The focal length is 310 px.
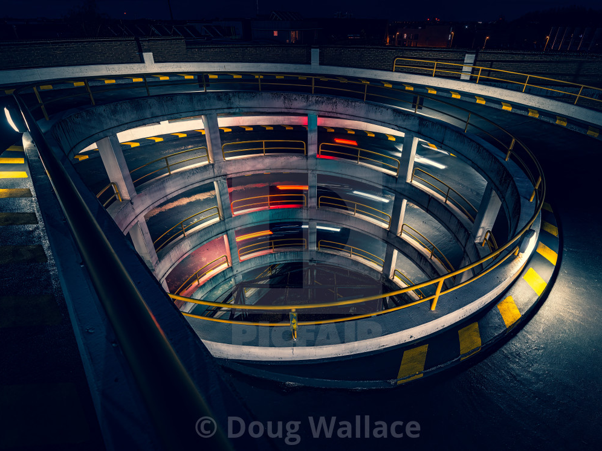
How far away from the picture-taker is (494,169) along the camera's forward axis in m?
8.91

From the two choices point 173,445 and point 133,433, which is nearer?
point 173,445

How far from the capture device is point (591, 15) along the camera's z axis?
2735 inches

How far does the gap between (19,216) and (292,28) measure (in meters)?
43.5

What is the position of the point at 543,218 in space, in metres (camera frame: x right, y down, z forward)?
(5.72, -0.17, 7.28)

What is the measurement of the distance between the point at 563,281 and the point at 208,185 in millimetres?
18406

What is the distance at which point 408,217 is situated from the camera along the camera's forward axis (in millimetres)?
17186

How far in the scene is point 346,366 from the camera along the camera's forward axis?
4716 millimetres

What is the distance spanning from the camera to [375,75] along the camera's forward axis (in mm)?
19422

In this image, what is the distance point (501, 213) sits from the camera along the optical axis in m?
12.7

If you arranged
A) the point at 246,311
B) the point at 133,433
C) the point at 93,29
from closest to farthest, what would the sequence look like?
the point at 133,433 → the point at 246,311 → the point at 93,29

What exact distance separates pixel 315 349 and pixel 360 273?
576 inches

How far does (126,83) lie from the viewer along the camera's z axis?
17244 mm

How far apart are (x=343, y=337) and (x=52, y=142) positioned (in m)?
6.51

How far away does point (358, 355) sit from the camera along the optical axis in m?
4.88

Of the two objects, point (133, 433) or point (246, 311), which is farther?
point (246, 311)

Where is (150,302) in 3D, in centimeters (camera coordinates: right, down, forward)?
(-97, 50, 206)

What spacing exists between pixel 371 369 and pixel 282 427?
1.53m

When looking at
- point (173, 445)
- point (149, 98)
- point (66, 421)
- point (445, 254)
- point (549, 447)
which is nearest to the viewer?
point (173, 445)

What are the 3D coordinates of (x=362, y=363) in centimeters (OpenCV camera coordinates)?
(94, 210, 473)

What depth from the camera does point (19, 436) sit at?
6.61ft

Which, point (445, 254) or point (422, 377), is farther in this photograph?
point (445, 254)

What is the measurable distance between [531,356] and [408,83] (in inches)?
711
